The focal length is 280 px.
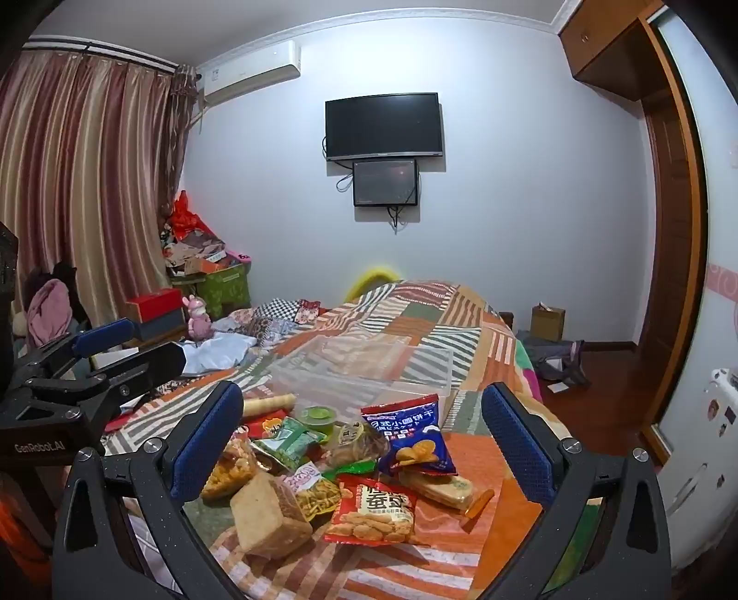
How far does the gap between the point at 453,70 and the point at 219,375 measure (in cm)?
205.7

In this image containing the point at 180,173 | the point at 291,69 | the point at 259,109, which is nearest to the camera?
the point at 291,69

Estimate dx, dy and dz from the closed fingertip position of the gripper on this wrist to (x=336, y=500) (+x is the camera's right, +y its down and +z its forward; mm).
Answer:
(-25, 156, 106)

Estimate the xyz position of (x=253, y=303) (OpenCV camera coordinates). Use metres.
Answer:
(-0.838, -0.025, 2.130)

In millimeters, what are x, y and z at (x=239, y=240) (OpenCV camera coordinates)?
(-924, -501, 2007)

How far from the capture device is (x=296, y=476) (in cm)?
25.8

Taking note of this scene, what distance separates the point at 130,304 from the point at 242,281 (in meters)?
1.00

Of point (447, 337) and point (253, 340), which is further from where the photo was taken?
point (253, 340)

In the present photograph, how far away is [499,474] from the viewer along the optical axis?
0.839 feet

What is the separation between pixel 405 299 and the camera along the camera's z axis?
884 mm

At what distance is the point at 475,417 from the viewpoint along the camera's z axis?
1.233ft

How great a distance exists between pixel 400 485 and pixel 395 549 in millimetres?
83

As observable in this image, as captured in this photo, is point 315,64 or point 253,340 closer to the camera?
point 253,340

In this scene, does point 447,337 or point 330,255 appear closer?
point 447,337

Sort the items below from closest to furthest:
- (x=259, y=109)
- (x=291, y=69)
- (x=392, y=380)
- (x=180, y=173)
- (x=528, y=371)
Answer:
(x=392, y=380) → (x=528, y=371) → (x=291, y=69) → (x=259, y=109) → (x=180, y=173)

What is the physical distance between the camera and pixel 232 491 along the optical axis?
9.08 inches

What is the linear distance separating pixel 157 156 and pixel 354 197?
5.266 ft

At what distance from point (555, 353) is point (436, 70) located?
6.260 ft

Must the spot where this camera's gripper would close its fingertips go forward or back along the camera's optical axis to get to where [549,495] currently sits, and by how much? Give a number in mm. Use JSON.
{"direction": "back", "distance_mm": 76}

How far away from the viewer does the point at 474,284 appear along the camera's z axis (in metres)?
1.73

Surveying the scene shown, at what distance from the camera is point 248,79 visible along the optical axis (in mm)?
1483

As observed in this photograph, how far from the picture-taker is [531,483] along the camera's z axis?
6.4cm

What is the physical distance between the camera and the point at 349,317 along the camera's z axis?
2.736 feet

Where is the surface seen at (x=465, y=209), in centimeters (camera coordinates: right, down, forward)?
(64.4, -59.4, 159.8)

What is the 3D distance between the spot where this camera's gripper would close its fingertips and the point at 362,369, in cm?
44.3

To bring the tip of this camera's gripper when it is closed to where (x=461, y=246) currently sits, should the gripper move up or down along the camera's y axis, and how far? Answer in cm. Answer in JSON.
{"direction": "up", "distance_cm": 40.9}

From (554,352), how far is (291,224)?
73.58 inches
